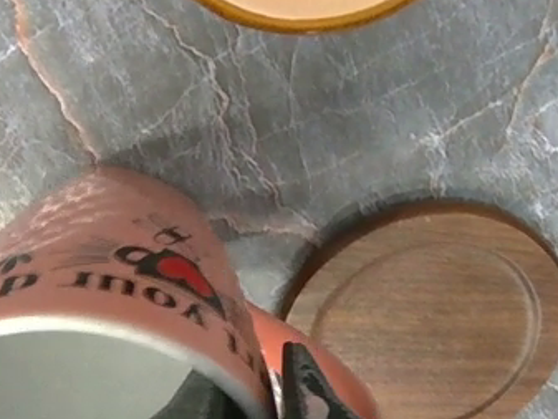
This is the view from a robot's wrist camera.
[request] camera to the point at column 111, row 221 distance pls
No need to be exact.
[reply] About 0.13 meters
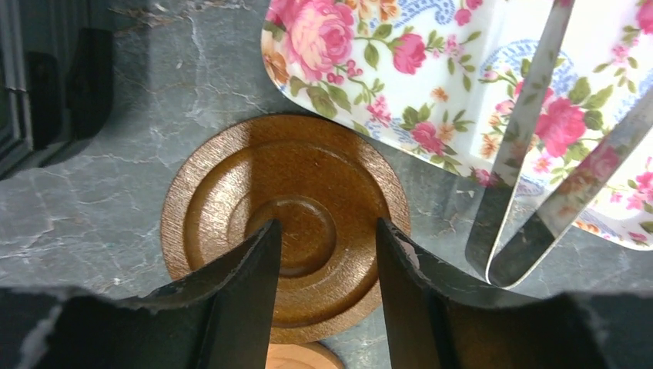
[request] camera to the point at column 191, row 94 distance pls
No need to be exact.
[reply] About 0.14 meters
